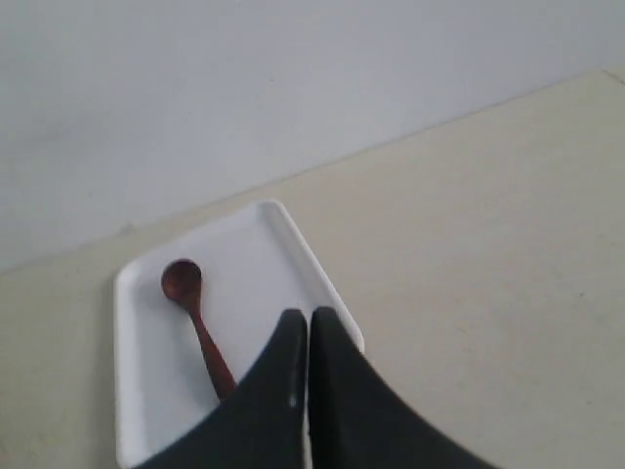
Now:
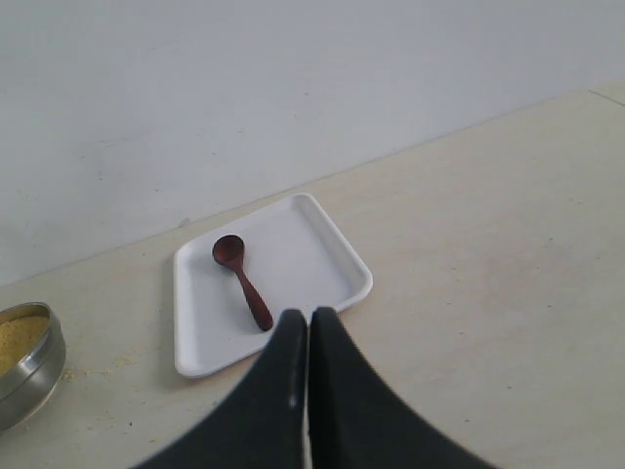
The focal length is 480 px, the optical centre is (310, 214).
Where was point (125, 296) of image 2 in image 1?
[55, 334]
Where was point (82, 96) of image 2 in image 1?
out of view
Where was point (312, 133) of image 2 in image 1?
[280, 127]
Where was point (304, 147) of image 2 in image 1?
[270, 143]
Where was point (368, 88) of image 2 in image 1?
[349, 75]
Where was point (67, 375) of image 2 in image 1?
out of view
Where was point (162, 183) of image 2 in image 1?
[96, 185]
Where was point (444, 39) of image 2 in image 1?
[444, 18]
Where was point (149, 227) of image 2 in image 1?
[84, 234]
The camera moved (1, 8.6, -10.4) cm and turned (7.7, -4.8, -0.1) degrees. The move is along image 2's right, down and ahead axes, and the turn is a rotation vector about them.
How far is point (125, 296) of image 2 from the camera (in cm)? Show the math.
Same point in image 1: (55, 334)
Lens distortion: small
Corrected for the turn = (55, 334) rotated by (-7.7, 4.8, 0.1) degrees = (95, 398)
Shift in y = 398 - 296 = 102 px
Pixels from centre = 398 - 214 = 184 px
Depth = (focal length * move down - pixels from centre * move ahead) / shift = (480 * 8.6 - 184 * (-10.4)) / 102 = (4128 - (-1913.6)) / 102 = 6041.6 / 102 = 59.2 cm
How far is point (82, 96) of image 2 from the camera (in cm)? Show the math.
Same point in image 1: out of view, so can't triangulate
Depth ≈ 60.9 cm
